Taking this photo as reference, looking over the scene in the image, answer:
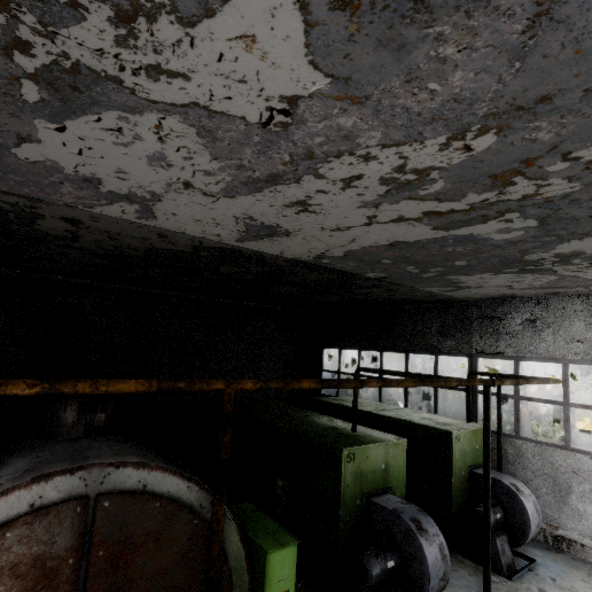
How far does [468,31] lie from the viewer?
7.30 ft

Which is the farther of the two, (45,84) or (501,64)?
(45,84)

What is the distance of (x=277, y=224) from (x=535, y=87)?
3.93 m

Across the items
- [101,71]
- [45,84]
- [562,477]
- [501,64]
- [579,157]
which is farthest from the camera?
[562,477]

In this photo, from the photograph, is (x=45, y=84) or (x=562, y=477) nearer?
(x=45, y=84)

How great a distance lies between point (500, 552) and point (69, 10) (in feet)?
38.5

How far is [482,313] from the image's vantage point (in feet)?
40.5

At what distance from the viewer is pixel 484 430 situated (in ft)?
22.7

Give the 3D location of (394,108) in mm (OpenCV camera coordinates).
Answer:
(792, -1511, 2968)

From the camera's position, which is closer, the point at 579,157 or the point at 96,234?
the point at 579,157

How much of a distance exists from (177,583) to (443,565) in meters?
5.10

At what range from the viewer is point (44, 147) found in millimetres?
3989

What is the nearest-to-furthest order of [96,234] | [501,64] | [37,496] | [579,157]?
[501,64], [37,496], [579,157], [96,234]

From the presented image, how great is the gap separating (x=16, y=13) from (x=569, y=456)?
1340cm

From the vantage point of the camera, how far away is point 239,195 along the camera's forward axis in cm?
493

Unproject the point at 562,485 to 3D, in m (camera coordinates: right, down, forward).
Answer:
(7.29, 5.19, 9.93)

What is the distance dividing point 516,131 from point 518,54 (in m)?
0.93

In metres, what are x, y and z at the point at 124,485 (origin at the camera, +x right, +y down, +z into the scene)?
(-1.68, 1.86, 3.59)

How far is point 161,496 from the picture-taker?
148 inches

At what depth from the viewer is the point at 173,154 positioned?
3947 millimetres

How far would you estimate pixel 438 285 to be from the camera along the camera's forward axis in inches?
403

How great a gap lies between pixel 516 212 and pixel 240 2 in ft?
14.1

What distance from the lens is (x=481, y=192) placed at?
4.35 m
